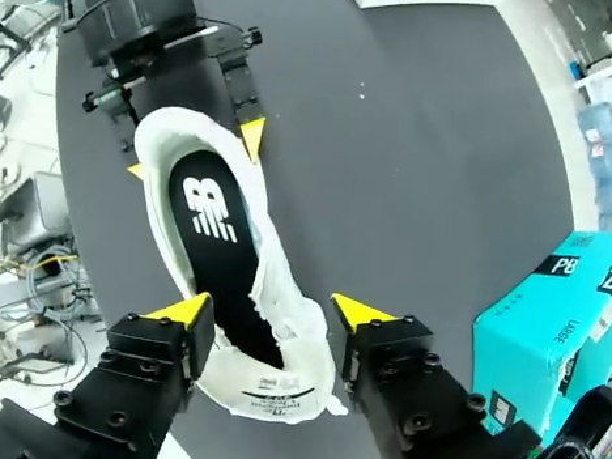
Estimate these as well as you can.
From the point at column 192, row 119 to the black insole @ column 208, row 219 it is 9 centimetres.
Of the point at column 222, row 41 and the black insole @ column 208, row 219, the one in front from the camera's view is the point at column 222, row 41.
The z-distance from the camera to the point at column 424, row 59 is 26 centimetres.
